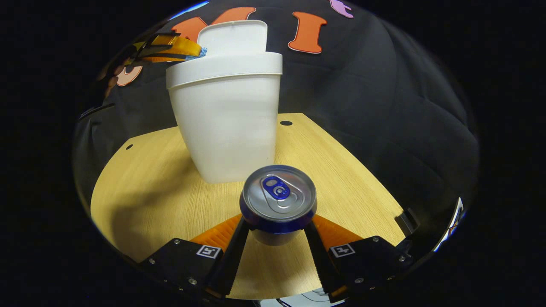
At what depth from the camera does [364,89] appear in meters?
0.458

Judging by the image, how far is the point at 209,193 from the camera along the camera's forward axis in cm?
26.1

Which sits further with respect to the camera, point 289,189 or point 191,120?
point 191,120

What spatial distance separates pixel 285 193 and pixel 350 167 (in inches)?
12.44

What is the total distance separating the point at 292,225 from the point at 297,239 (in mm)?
142

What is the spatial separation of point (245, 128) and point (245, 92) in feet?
0.229

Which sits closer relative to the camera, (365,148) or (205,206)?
(205,206)

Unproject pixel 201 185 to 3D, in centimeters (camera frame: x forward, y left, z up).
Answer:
(27.6, 16.7, -7.5)

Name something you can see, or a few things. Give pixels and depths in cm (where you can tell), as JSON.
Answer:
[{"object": "pop can", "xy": [278, 197], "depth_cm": 9.2}, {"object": "wooden tabletop", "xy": [145, 187]}, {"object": "bin", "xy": [226, 128], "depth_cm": 20.8}, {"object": "paper", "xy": [202, 52]}]

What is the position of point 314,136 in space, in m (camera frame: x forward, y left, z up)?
(0.475, -0.146, 0.086)

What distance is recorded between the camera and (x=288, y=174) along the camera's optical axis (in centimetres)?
10.4

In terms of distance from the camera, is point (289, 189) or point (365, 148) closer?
point (289, 189)

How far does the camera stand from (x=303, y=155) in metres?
0.380

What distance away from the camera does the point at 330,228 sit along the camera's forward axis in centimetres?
10.0

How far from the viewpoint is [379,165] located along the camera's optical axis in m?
0.583

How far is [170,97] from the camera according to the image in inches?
6.14

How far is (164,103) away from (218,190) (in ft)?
1.874

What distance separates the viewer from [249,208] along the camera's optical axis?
0.290 ft
